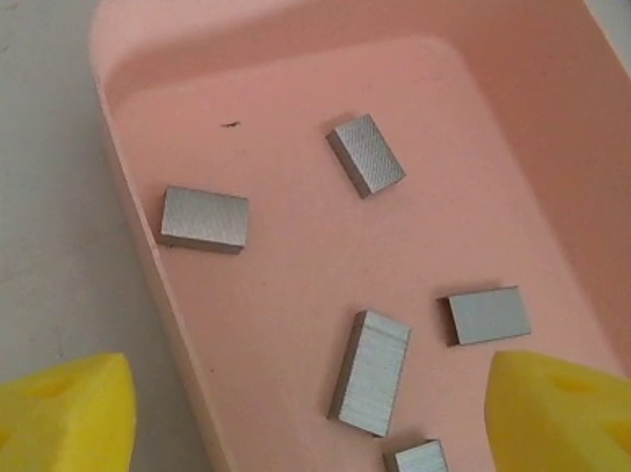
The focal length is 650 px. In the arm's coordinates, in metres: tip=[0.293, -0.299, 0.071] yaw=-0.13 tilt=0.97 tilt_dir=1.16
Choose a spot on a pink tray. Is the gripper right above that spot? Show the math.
Pink tray: at (545, 187)
Going straight down, the gripper lands at: (216, 413)
Gap right in the picture ~ 0.095 m
Gap up in the picture ~ 0.064 m
Picture right, in the arm's axes = (cos(yaw), sin(yaw)) = (cos(-0.13), sin(-0.13)) = (0.992, -0.130)
Picture up, in the arm's axes = (-sin(yaw), cos(yaw)) = (0.130, 0.992)
Move = gap right * picture right + gap up * picture up = 0.095 * (0.992, -0.130) + 0.064 * (0.130, 0.992) = (0.103, 0.051) m
Goal = tip + move = (0.293, -0.299) + (0.103, 0.051) = (0.396, -0.248) m
Length of the move = sqrt(0.103**2 + 0.051**2) = 0.115 m
Lined up (within 0.02 m)? 0.115 >= 0.02, so no
